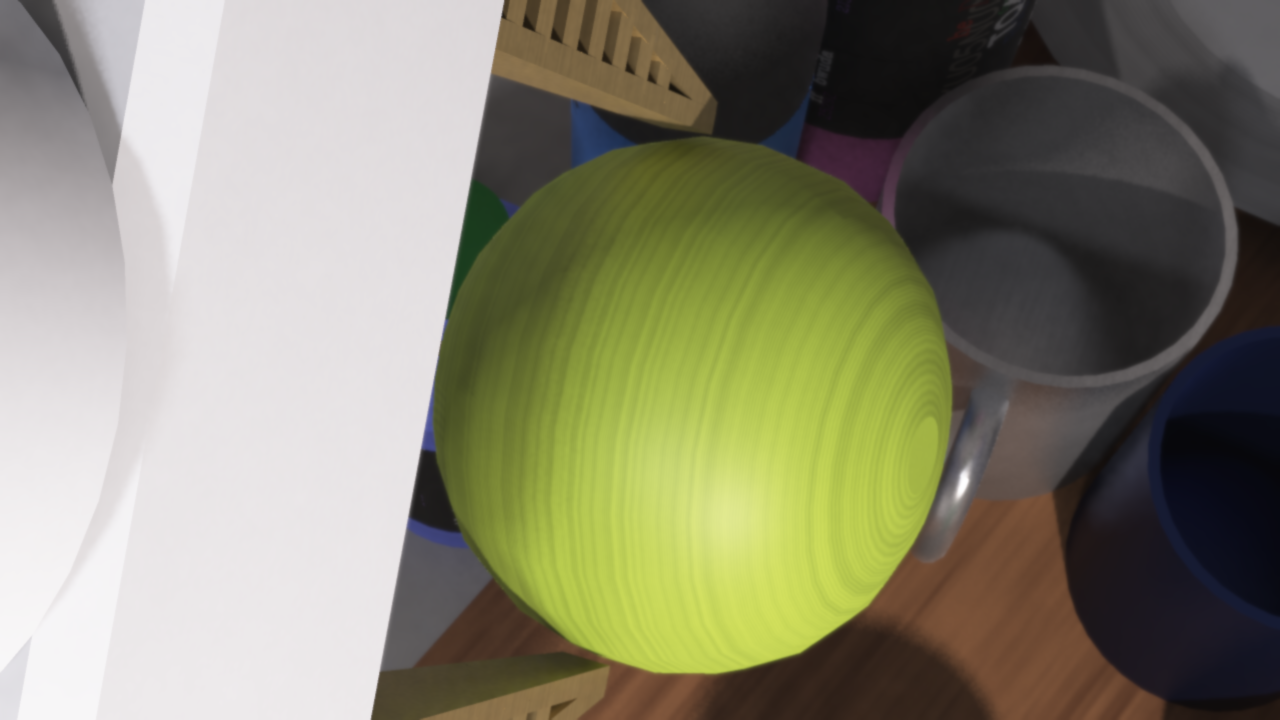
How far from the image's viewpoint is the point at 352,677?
0.582ft

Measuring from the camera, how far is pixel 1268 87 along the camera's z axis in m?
0.604

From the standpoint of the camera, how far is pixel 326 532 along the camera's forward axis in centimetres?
17.0

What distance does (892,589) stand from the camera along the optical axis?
54.4cm

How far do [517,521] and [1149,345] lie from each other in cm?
33.4

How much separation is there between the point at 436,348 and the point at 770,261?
0.275ft

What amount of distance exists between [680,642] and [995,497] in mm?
304

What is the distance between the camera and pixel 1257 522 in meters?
0.551

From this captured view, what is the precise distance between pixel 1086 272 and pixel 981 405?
11.5 centimetres

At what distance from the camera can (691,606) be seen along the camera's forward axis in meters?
0.258

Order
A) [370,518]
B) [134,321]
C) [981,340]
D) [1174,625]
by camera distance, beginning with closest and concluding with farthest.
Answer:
[134,321]
[370,518]
[1174,625]
[981,340]

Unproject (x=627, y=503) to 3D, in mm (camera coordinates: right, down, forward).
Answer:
(-2, 19, 251)

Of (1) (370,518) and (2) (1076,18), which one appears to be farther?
(2) (1076,18)

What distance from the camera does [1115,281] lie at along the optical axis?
0.571 meters

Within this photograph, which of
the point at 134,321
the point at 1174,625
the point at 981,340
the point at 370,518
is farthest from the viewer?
the point at 981,340

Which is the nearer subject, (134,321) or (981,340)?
(134,321)

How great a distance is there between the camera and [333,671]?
175 mm

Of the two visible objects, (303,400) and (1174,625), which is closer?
(303,400)

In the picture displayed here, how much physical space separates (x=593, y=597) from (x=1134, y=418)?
11.81 inches

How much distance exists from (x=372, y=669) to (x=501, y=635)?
35.9 cm

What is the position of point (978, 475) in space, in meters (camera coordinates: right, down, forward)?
(0.083, 0.028, 0.478)

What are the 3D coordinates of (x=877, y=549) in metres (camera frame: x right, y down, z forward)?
(0.033, 0.026, 0.266)

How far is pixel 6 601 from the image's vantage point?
137mm
